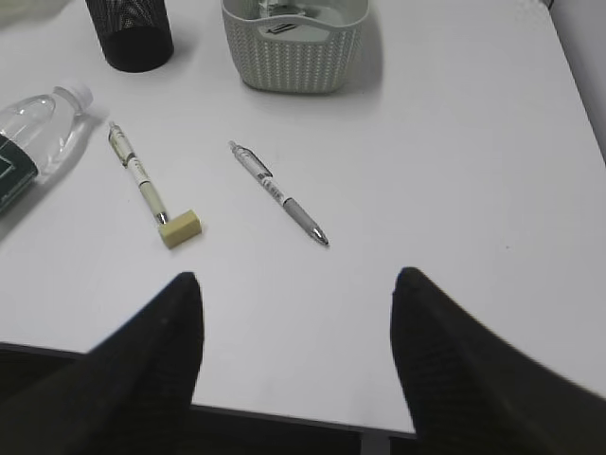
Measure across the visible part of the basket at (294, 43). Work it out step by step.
Real size ≈ 12.7 cm
Edges: (229, 47), (357, 47)
Size in the image = 357 - 229 = 128 px
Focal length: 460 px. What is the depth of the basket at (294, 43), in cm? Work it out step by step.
Depth = focal length * real size / size in the image = 460 * 12.7 / 128 = 45.6 cm
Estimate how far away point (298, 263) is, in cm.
38.2
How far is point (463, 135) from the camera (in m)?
0.48
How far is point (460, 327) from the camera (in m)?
0.09
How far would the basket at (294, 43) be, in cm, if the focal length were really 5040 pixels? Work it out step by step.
Depth = focal length * real size / size in the image = 5040 * 12.7 / 128 = 500.1 cm
